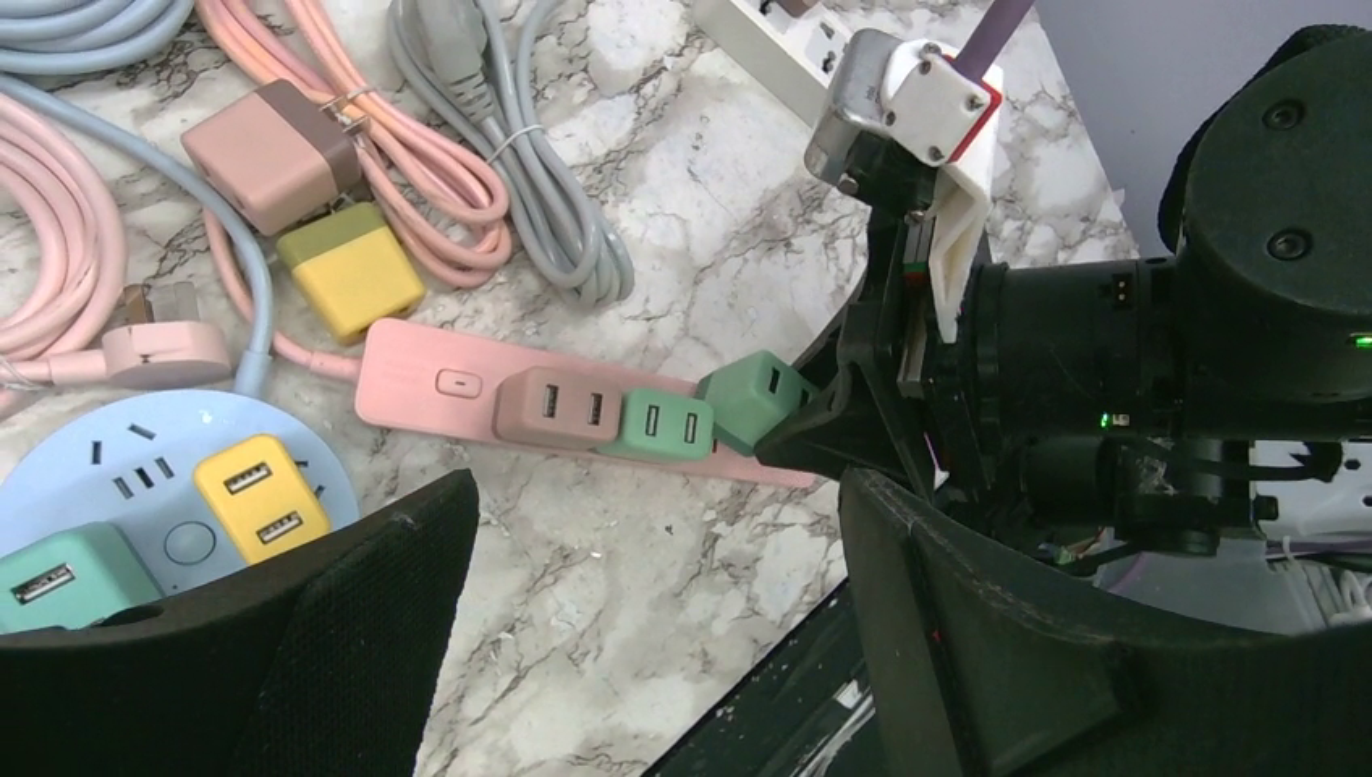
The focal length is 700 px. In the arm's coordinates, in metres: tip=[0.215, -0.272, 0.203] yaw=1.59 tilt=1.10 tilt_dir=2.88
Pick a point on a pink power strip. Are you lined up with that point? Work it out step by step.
Pink power strip: at (436, 371)
Spot straight below the gripper: (465, 497)
Gap right in the image ≈ -0.020 m
Gap up in the image ≈ 0.050 m
Image right, in the arm's axes = (cos(yaw), sin(yaw)) = (cos(1.59), sin(1.59)) = (-0.019, 1.000)
Image up, in the arm's axes = (-sin(yaw), cos(yaw)) = (-1.000, -0.019)
Move = gap right × image right + gap up × image up = -0.020 × (-0.019, 1.000) + 0.050 × (-1.000, -0.019) = (-0.050, -0.021) m
New position = tip + move = (0.215, -0.272) + (-0.050, -0.021) = (0.165, -0.293) m
Length of the move = √((-0.050)² + (-0.021)²) = 0.054 m
Lined up (within 0.02 m)? 0.054 ≥ 0.02, so no
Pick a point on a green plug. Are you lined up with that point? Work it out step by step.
Green plug: at (754, 389)
Spot straight below the gripper: (465, 497)
Gap right in the image ≈ 0.097 m
Gap up in the image ≈ 0.043 m
Image right, in the arm's axes = (cos(yaw), sin(yaw)) = (cos(1.59), sin(1.59)) = (-0.019, 1.000)
Image up, in the arm's axes = (-sin(yaw), cos(yaw)) = (-1.000, -0.019)
Move = gap right × image right + gap up × image up = 0.097 × (-0.019, 1.000) + 0.043 × (-1.000, -0.019) = (-0.045, 0.096) m
New position = tip + move = (0.215, -0.272) + (-0.045, 0.096) = (0.170, -0.176) m
Length of the move = √((-0.045)² + 0.096²) = 0.106 m
Lined up (within 0.02 m)? 0.106 ≥ 0.02, so no
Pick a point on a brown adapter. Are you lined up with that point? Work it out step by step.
Brown adapter: at (274, 154)
Spot straight below the gripper: (465, 497)
Gap right in the image ≈ -0.084 m
Gap up in the image ≈ 0.124 m
Image right, in the arm's axes = (cos(yaw), sin(yaw)) = (cos(1.59), sin(1.59)) = (-0.019, 1.000)
Image up, in the arm's axes = (-sin(yaw), cos(yaw)) = (-1.000, -0.019)
Move = gap right × image right + gap up × image up = -0.084 × (-0.019, 1.000) + 0.124 × (-1.000, -0.019) = (-0.122, -0.086) m
New position = tip + move = (0.215, -0.272) + (-0.122, -0.086) = (0.093, -0.358) m
Length of the move = √((-0.122)² + (-0.086)²) = 0.149 m
Lined up (within 0.02 m)? 0.149 ≥ 0.02, so no
